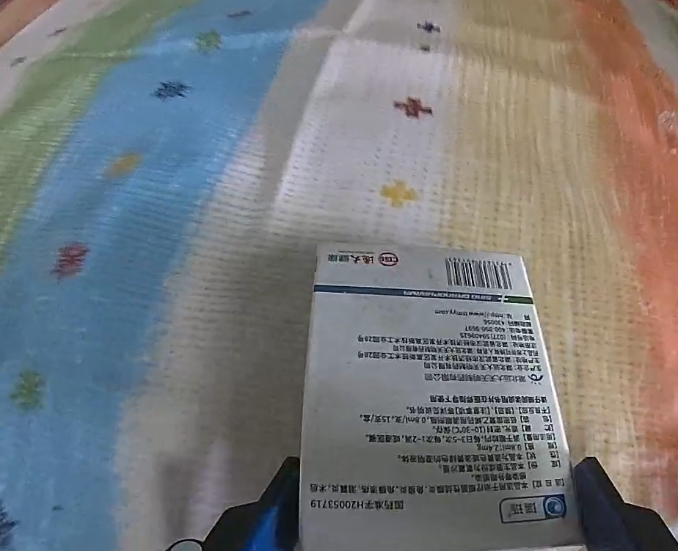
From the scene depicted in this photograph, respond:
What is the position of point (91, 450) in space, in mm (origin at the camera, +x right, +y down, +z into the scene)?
(-94, 57, 138)

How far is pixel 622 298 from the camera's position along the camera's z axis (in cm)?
17.4

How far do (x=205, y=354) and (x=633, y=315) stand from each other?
18.1 centimetres

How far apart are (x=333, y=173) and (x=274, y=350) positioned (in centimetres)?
8.9

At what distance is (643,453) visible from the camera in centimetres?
13.7

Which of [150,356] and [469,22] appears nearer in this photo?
[150,356]

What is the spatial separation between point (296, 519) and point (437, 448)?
0.126ft

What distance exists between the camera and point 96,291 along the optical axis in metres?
0.173

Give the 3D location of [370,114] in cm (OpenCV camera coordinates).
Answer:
(1.3, -8.5, 22.6)

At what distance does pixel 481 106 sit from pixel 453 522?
21.8cm

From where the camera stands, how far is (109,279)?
0.577 ft

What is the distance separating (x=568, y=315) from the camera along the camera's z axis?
0.554 feet

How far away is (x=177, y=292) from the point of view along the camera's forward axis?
0.172 m

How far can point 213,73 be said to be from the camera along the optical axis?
25.2cm

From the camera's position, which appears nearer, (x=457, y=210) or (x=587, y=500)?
(x=587, y=500)

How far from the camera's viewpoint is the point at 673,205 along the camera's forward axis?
8.22 inches

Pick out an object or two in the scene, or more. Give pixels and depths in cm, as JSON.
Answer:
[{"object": "white carton", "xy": [425, 398], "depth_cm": 11.0}]

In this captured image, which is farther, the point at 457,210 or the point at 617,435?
the point at 457,210
